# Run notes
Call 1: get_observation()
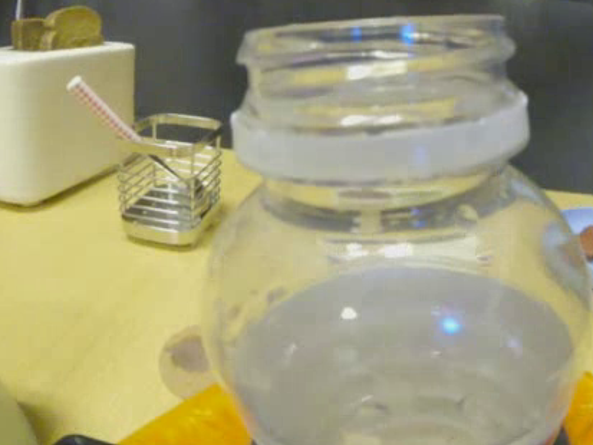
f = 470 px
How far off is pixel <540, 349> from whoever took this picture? 6 cm
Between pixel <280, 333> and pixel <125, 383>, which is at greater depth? pixel <125, 383>
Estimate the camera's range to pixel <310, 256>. 7 cm
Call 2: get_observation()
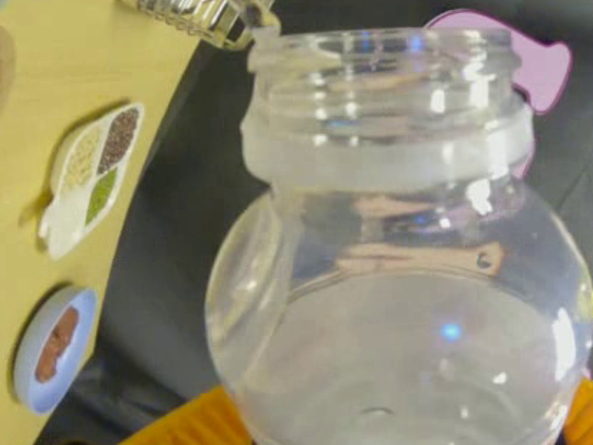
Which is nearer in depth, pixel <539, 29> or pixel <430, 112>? pixel <430, 112>
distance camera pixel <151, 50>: 42 cm
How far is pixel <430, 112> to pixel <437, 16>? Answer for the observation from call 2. 74 cm
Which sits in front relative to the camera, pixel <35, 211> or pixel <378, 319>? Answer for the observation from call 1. pixel <378, 319>
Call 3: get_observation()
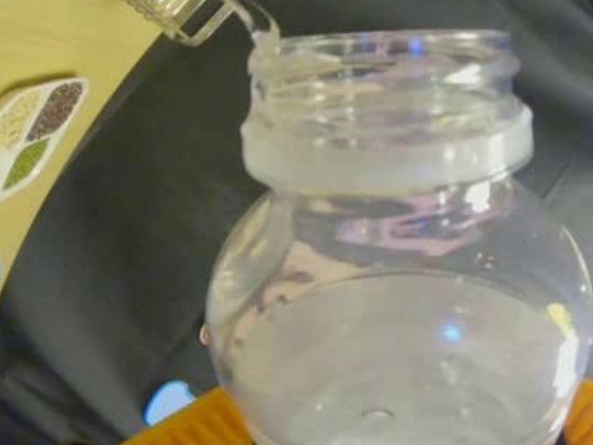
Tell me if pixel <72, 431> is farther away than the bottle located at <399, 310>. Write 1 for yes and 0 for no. 1
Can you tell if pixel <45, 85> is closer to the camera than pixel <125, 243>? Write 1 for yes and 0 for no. 1
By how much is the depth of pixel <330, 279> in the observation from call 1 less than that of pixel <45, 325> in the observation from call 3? 68 cm
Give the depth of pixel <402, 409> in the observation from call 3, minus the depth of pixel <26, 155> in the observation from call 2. -23 cm
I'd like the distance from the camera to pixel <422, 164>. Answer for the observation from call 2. 6 cm
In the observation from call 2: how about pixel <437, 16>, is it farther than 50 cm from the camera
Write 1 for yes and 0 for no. 1
